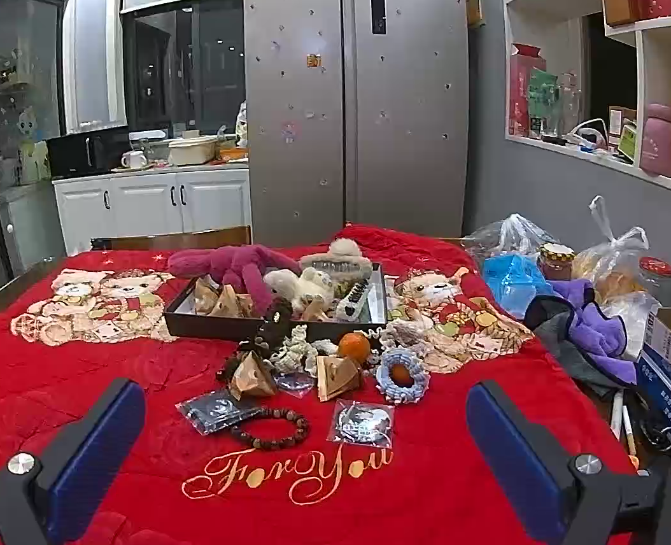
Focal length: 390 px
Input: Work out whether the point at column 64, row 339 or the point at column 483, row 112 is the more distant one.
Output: The point at column 483, row 112.
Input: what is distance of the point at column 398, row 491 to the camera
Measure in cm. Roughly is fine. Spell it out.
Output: Thirty centimetres.
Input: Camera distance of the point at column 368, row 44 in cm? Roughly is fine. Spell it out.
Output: One hundred thirty-two centimetres.
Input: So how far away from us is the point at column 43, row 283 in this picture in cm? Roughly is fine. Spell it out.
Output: Sixty-five centimetres.
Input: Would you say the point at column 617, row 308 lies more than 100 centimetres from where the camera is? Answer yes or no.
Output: No.
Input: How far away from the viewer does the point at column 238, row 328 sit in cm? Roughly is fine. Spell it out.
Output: Fifty-one centimetres.
